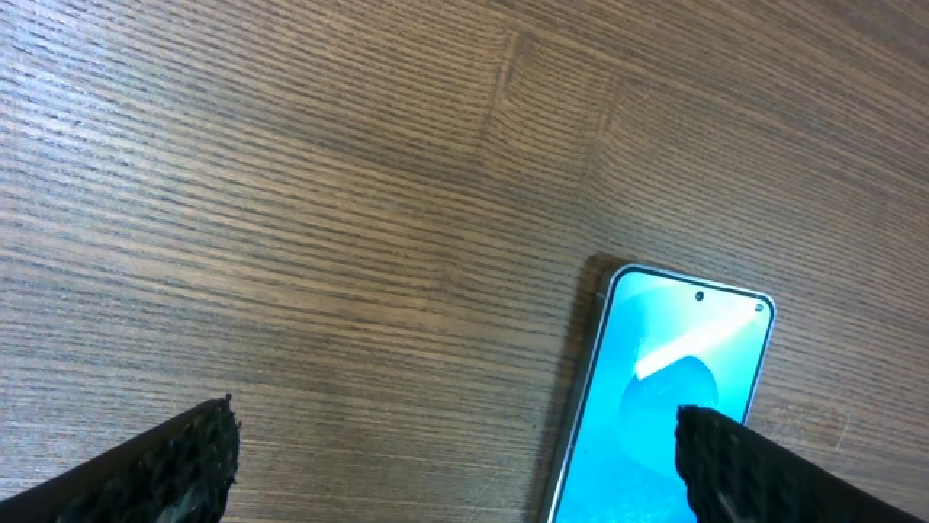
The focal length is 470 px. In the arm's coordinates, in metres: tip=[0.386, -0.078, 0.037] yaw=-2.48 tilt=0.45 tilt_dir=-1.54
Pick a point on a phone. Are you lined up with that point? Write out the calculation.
Phone: at (678, 336)
Spot straight below the gripper: (416, 358)
Gap right in the image ~ 0.089 m
Gap up in the image ~ 0.003 m
Image right, in the arm's axes = (cos(yaw), sin(yaw)) = (cos(-2.48), sin(-2.48)) = (-0.789, -0.614)
Image up, in the arm's axes = (-sin(yaw), cos(yaw)) = (0.614, -0.789)
Move = gap right * image right + gap up * image up = 0.089 * (-0.789, -0.614) + 0.003 * (0.614, -0.789) = (-0.068, -0.057) m
Goal = tip + move = (0.386, -0.078) + (-0.068, -0.057) = (0.318, -0.135) m
Distance to move = sqrt((-0.068)**2 + (-0.057)**2) = 0.089 m
Lined up (within 0.02 m)? 0.089 >= 0.02, so no
